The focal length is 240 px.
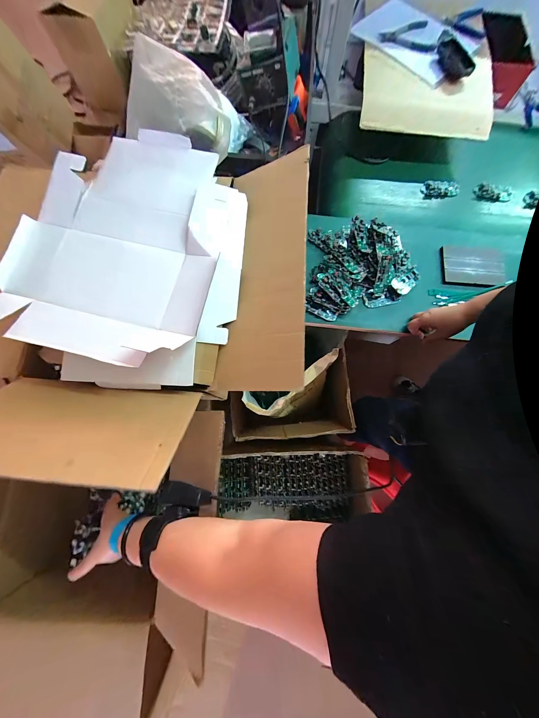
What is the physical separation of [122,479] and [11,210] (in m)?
0.63

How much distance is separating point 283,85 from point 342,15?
217 millimetres

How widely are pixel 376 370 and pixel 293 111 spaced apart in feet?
2.70

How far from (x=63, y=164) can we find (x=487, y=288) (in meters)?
0.94

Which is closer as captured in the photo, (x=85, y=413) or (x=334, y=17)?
(x=85, y=413)

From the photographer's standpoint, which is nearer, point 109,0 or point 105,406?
point 105,406

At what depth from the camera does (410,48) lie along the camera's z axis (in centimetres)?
60.6

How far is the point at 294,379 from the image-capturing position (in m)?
0.37

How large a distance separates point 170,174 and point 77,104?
162.0 centimetres

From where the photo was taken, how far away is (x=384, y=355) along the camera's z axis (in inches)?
36.21

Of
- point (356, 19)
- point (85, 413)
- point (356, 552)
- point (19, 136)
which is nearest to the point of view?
point (356, 552)

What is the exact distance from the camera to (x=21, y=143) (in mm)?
881

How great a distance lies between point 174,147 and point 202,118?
0.244 feet

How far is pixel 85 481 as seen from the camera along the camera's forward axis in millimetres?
286

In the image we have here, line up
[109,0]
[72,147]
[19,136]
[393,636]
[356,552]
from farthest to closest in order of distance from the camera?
[72,147] > [19,136] > [109,0] > [356,552] > [393,636]

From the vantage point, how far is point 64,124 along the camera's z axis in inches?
40.09

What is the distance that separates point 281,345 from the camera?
0.40 m

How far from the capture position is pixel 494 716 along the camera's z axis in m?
0.10

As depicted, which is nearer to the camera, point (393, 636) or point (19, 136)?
point (393, 636)

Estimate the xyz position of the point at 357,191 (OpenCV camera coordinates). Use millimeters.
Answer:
(244, -464, 660)

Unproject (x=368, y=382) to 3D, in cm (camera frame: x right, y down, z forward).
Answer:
(38.4, 9.0, 92.7)

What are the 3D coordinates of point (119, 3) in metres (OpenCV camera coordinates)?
(-0.337, -0.799, 0.536)

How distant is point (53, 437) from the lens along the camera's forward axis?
1.107 feet
